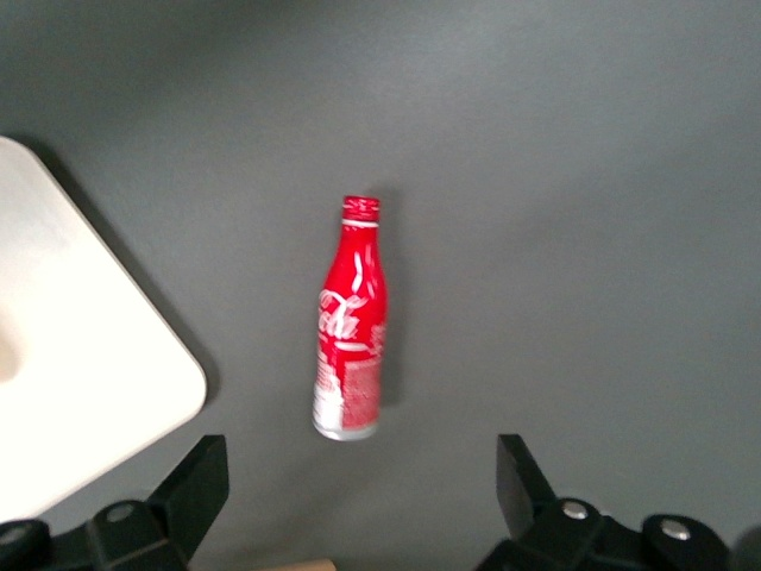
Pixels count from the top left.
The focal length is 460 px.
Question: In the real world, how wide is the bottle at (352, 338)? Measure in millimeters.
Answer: 50 mm

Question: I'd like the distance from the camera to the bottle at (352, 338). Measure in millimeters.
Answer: 329 mm

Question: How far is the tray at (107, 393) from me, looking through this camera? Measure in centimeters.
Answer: 38.6 cm

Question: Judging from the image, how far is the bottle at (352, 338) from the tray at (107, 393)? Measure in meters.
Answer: 0.226 m

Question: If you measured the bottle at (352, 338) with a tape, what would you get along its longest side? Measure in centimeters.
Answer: 18.5 cm

